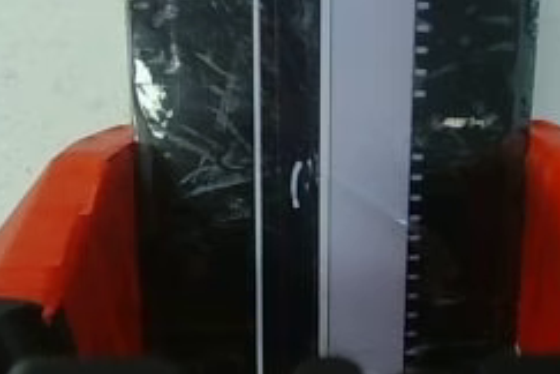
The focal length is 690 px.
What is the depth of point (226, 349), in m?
0.112
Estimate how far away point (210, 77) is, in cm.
10.2
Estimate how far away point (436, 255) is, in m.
0.107
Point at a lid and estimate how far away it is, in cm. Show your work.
Pixel: (339, 68)
Edges: (134, 61), (530, 67)
Apparent span = √((530 - 134)² + (67 - 61)²) = 396 px
Real span ≈ 5.8 cm
Depth = focal length · real span / apparent span = 690 · 5.8 / 396 = 10.1 cm
